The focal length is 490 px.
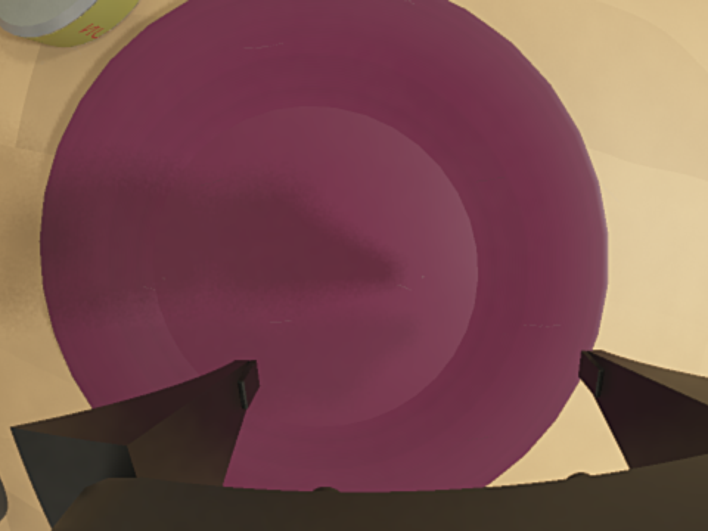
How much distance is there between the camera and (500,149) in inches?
7.06

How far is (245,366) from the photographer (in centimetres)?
13.1

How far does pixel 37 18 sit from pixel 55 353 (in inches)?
6.38

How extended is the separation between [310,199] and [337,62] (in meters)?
0.06

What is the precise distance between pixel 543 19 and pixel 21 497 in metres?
0.40

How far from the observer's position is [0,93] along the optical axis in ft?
0.64

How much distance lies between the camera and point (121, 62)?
0.557ft

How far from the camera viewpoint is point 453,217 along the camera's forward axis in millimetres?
194

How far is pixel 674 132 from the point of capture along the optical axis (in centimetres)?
18.3

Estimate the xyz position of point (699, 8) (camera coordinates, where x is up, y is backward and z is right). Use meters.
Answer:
(0.125, -0.168, 0.162)

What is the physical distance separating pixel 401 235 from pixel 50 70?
18.5 centimetres

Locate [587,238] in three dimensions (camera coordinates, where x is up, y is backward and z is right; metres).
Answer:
(0.011, -0.177, 0.092)

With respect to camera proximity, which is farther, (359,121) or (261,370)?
(261,370)

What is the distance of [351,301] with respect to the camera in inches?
8.01

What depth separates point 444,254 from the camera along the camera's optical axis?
197 millimetres
